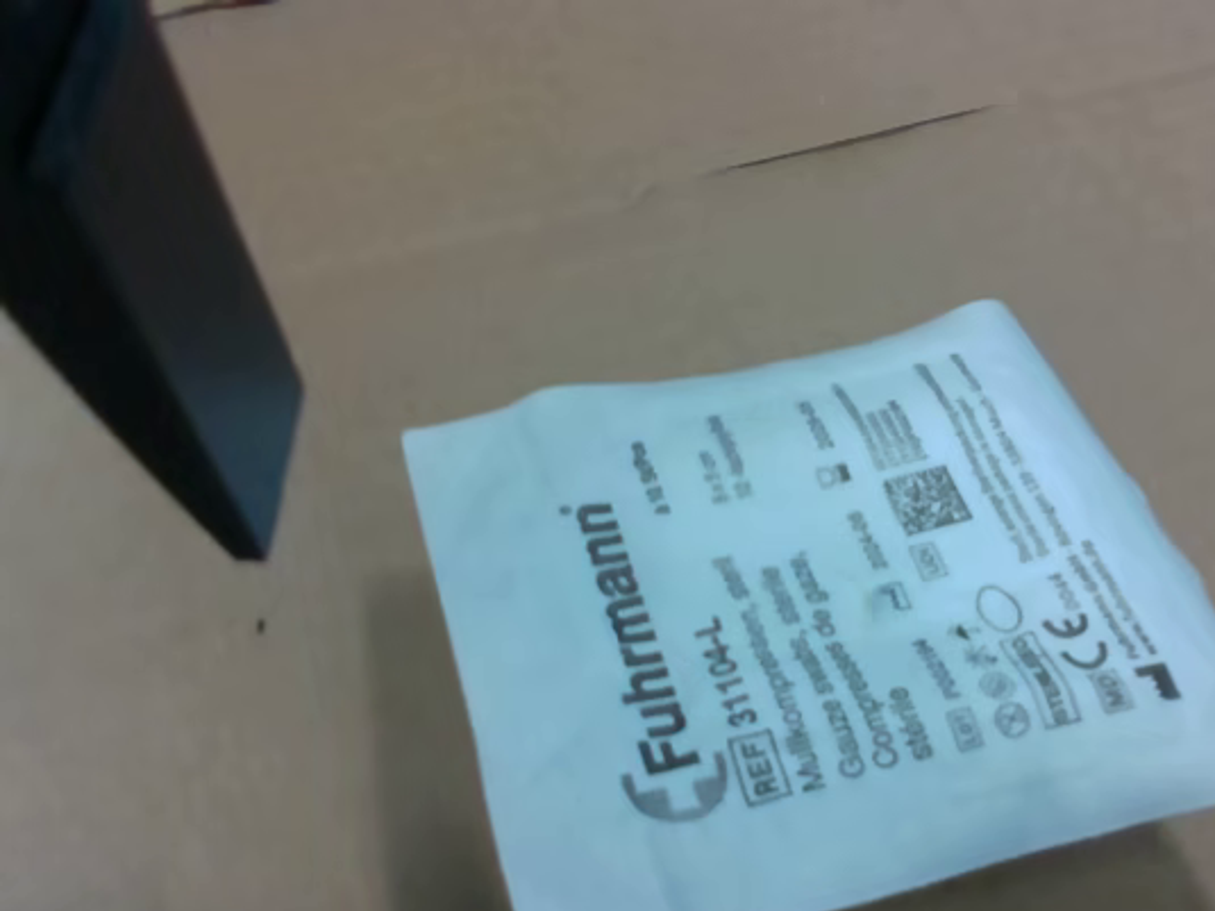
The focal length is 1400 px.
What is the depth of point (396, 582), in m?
0.175
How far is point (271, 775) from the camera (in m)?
0.159
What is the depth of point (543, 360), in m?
0.199
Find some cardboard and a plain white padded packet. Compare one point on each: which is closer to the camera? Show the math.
Cardboard: at (491, 198), depth: about 22.0 cm
Plain white padded packet: at (830, 630), depth: about 14.5 cm
Comparison: 14.5 < 22.0
Closer: plain white padded packet
